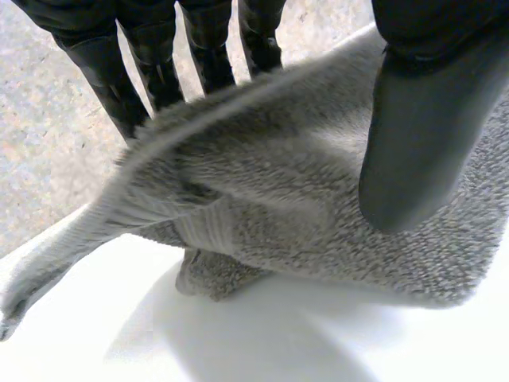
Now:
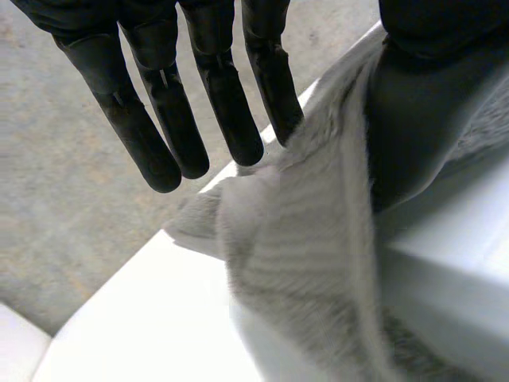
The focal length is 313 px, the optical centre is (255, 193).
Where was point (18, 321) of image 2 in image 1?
out of view
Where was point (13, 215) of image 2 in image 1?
out of view
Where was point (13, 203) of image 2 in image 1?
out of view
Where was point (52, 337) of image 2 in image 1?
out of view
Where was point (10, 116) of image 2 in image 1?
out of view
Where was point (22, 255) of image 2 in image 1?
out of view
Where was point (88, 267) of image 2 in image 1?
out of view
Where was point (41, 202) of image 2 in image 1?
out of view
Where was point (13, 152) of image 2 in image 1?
out of view
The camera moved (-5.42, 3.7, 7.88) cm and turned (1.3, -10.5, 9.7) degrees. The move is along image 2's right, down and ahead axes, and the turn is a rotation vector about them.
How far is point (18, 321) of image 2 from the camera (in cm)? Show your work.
Same point in image 1: out of view, so can't triangulate
Depth ~ 50.7 cm
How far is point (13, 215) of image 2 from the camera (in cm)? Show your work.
Same point in image 1: out of view, so can't triangulate
Depth ~ 51.9 cm
